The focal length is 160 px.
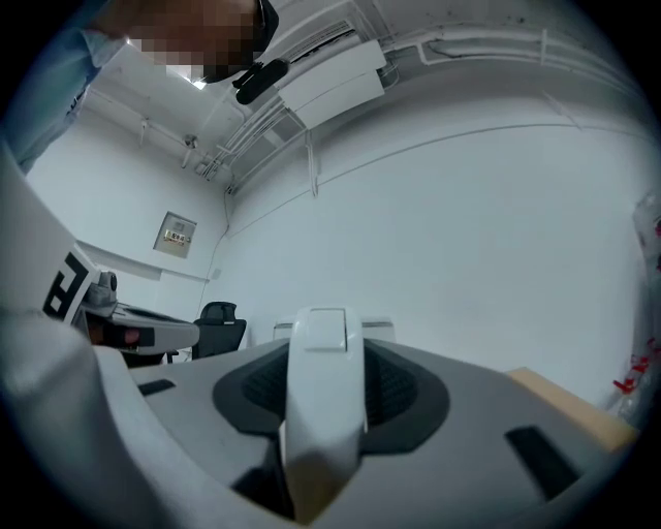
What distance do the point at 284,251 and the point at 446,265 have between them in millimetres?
1034

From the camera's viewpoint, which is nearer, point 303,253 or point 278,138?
point 303,253

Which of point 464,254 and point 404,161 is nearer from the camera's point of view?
point 464,254

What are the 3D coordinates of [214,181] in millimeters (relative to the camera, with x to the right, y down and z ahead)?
(-1762, -1214, 1838)

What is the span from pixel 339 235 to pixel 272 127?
5.160 feet

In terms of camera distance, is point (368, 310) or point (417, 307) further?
point (368, 310)

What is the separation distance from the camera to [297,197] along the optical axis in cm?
126.1

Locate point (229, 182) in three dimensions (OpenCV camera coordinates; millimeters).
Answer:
(-1539, -1204, 1935)

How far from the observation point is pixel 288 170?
4.873 ft

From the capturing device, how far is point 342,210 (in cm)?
97.1

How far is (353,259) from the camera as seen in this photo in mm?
838

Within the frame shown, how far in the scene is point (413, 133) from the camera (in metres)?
0.84

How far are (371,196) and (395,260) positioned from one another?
42.6cm

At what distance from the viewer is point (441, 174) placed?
0.68 m

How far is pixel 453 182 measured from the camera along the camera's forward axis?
2.096 ft

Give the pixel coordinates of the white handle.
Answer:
[325, 383]

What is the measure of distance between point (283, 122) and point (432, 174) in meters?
1.75

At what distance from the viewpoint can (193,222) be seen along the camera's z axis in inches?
62.27
